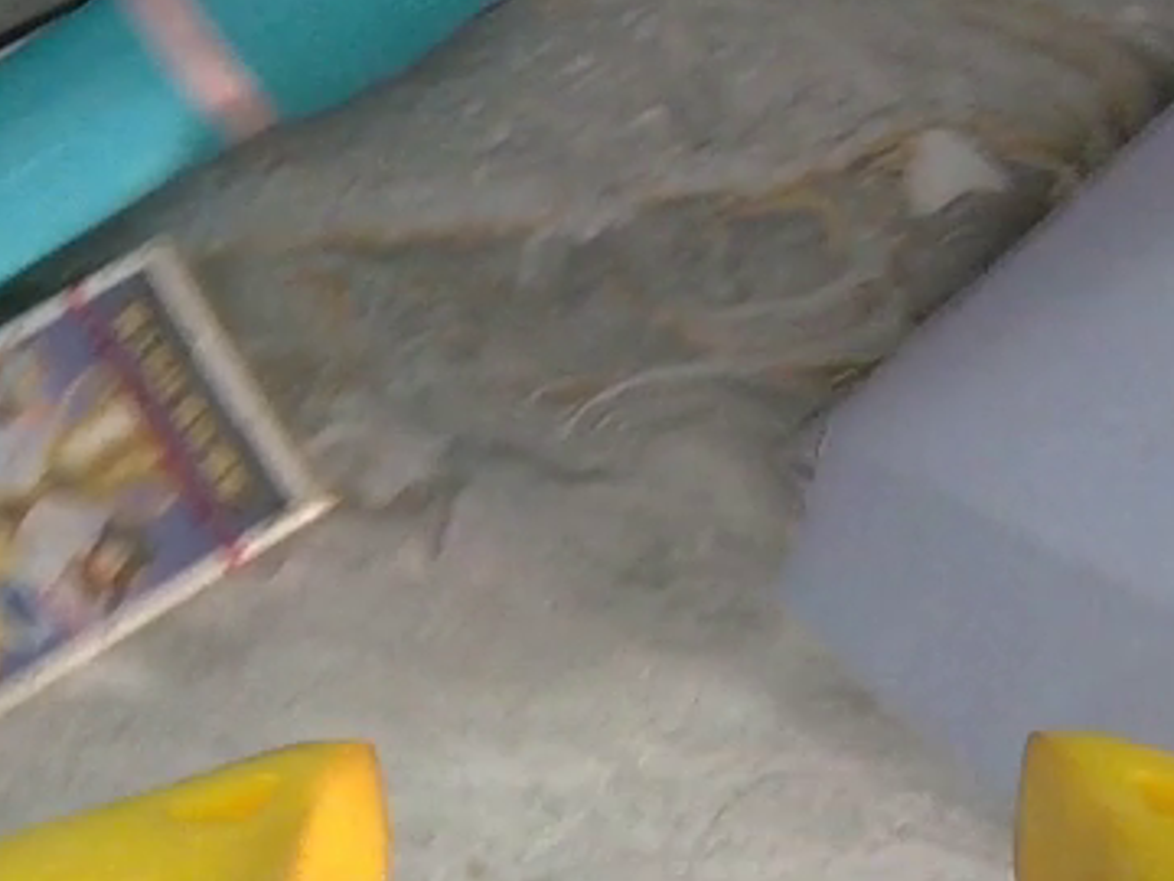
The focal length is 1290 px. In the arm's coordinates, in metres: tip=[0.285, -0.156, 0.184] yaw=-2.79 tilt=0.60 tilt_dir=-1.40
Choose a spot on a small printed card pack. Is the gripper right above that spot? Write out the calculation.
Small printed card pack: pixel (27, 500)
Going straight down, the gripper lands at: (598, 618)
Offset right in the image ≈ -0.105 m
Offset up in the image ≈ 0.024 m
Image right, in the arm's axes = (cos(yaw), sin(yaw)) = (cos(-2.79), sin(-2.79)) = (-0.939, -0.344)
Image up, in the arm's axes = (-sin(yaw), cos(yaw)) = (0.344, -0.939)
Move = offset right × image right + offset up × image up = -0.105 × (-0.939, -0.344) + 0.024 × (0.344, -0.939) = (0.107, 0.014) m
New position = tip + move = (0.285, -0.156) + (0.107, 0.014) = (0.392, -0.142) m
Length of the move = √(0.107² + 0.014²) = 0.108 m
Lined up (within 0.02 m)? 0.108 ≥ 0.02, so no
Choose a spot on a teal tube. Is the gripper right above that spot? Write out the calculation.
Teal tube: pixel (109, 86)
Going straight down, the gripper lands at: (598, 618)
Offset right in the image ≈ -0.088 m
Offset up in the image ≈ 0.095 m
Image right, in the arm's axes = (cos(yaw), sin(yaw)) = (cos(-2.79), sin(-2.79)) = (-0.939, -0.344)
Image up, in the arm's axes = (-sin(yaw), cos(yaw)) = (0.344, -0.939)
Move = offset right × image right + offset up × image up = -0.088 × (-0.939, -0.344) + 0.095 × (0.344, -0.939) = (0.115, -0.059) m
New position = tip + move = (0.285, -0.156) + (0.115, -0.059) = (0.400, -0.215) m
Length of the move = √(0.115² + (-0.059)²) = 0.129 m
Lined up (within 0.02 m)? 0.129 ≥ 0.02, so no
